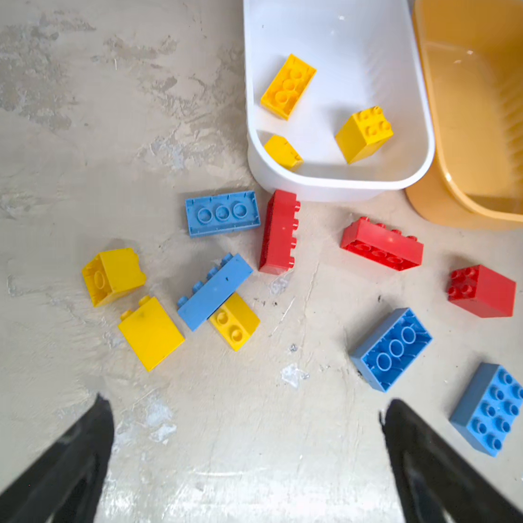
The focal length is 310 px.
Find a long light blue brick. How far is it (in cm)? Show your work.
Location: (215, 290)
Edge pixels: (183, 319), (244, 260)
Apparent span = sqrt((244 - 183)^2 + (319 - 260)^2) = 85 px
True span: about 6.3 cm
Distance from the camera = focal length * true span / apparent span = 310 * 6.3 / 85 = 23.0 cm
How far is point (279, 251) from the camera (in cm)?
26.2
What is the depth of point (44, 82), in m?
0.30
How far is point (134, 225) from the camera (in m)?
0.28
